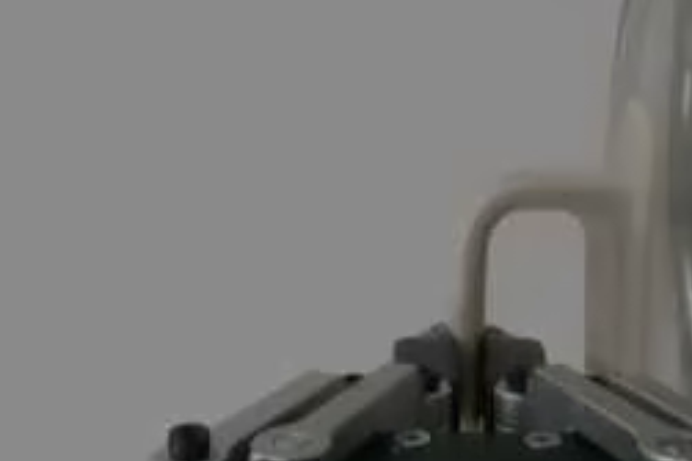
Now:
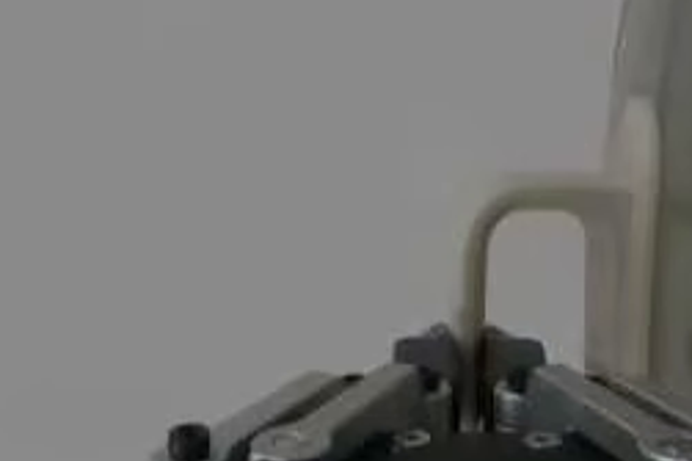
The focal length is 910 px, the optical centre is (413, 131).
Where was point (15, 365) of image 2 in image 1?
[69, 312]
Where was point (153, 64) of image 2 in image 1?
[200, 15]
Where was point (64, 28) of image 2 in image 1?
out of view
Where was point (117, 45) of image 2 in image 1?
out of view
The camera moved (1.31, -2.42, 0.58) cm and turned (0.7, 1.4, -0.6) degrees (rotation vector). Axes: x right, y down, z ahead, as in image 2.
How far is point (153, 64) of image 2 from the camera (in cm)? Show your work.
Match in image 1: (200, 15)
Lens distortion: small
With the camera's turn undone = (200, 15) rotated by (-0.7, -1.4, 0.6) degrees = (178, 23)
Shift in y = 23 - 64 = -41 px
Pixels from centre = 23 - 131 = -108 px
Depth = (focal length * move down - pixels from centre * move ahead) / shift = (910 * (-2.42) - (-108) * 0.58) / (-41) = (-2202.2 - (-62.64)) / (-41) = -2139.56 / (-41) = 52.2 cm
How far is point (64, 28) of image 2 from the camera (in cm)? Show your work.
Match in image 1: out of view, so can't triangulate
Depth by eye: about 51.2 cm
